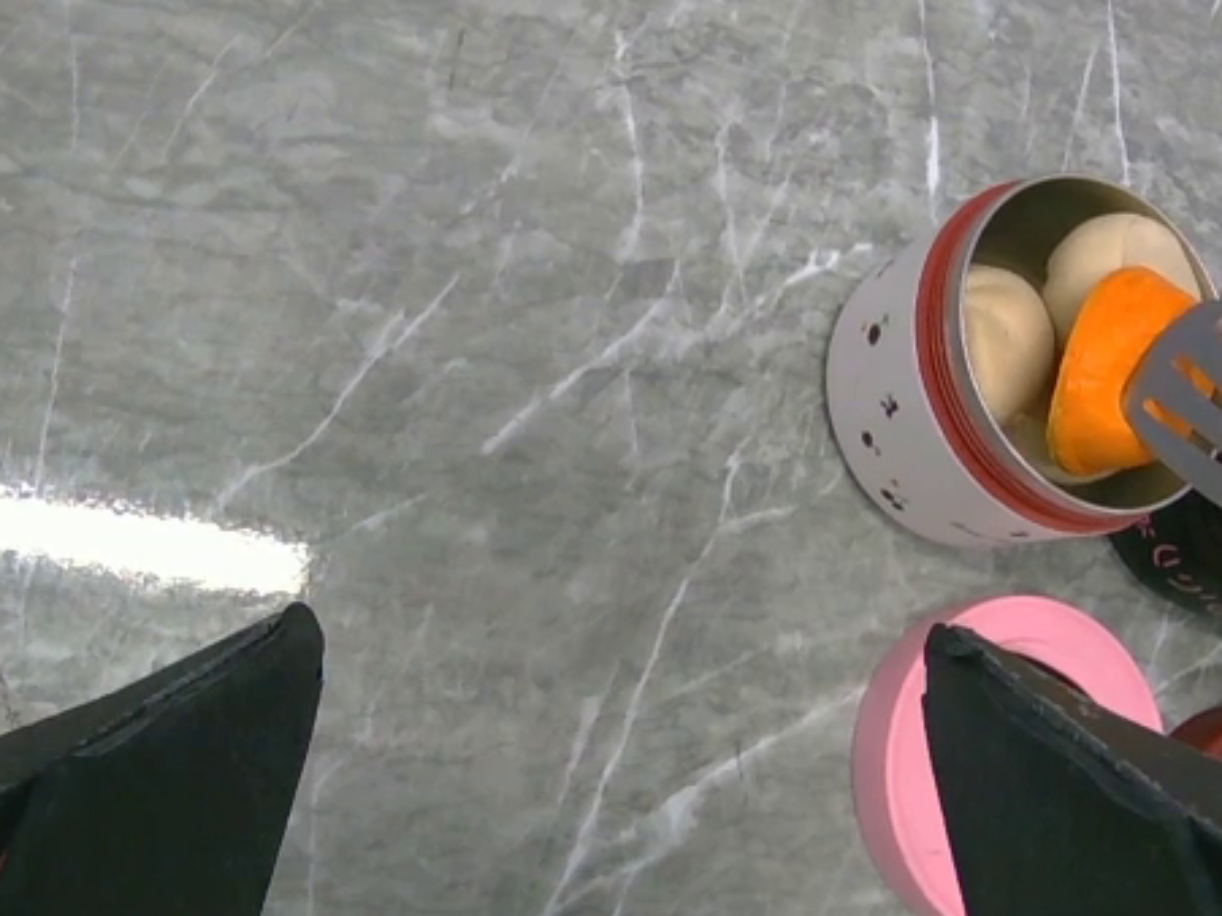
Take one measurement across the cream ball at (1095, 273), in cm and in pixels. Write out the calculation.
True size ≈ 4.4 cm
Opposite edges: (1044, 292), (1179, 245)
Size in pixels = √((1179 − 1044)² + (292 − 245)²) = 143 px
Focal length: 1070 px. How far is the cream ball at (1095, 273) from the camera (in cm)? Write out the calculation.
Distance = focal length × true size ÷ size in pixels = 1070 × 4.4 ÷ 143 = 32.9 cm
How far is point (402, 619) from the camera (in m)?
0.318
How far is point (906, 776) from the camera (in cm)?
35.0
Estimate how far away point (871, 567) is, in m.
0.378
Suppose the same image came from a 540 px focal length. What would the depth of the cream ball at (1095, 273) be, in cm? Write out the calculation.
Distance = focal length × true size ÷ size in pixels = 540 × 4.4 ÷ 143 = 16.6 cm
